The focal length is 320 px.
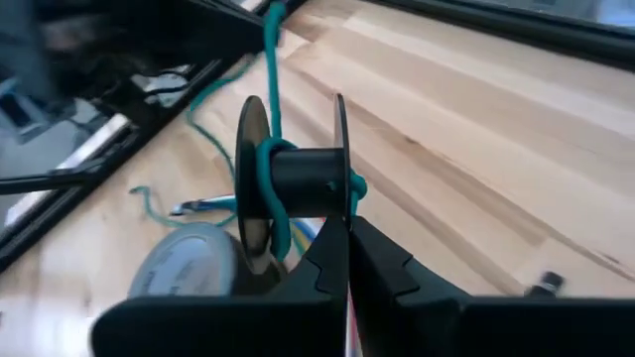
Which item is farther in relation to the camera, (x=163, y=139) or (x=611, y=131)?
(x=163, y=139)

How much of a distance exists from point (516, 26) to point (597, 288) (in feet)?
0.78

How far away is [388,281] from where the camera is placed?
0.06 m

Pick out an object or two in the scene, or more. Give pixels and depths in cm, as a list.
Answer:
- black spool (299,185): 11.9 cm

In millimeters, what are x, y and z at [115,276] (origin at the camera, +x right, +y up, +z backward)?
(-247, -124, -392)

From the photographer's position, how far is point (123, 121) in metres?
0.57

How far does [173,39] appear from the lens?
0.18 metres

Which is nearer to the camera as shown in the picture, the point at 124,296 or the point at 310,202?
the point at 310,202

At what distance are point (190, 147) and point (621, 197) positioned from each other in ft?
1.53

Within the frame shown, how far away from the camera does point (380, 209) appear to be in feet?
0.92

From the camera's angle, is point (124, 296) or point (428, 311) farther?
point (124, 296)

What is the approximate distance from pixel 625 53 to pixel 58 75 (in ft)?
1.21

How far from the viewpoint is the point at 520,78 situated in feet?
0.94

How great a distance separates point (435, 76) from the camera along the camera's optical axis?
1.093ft

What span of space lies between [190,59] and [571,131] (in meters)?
0.28

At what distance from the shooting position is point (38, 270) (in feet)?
1.56

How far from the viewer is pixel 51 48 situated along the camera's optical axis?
5.29 inches

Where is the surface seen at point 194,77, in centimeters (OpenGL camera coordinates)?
(-20.4, 16.5, -53.9)
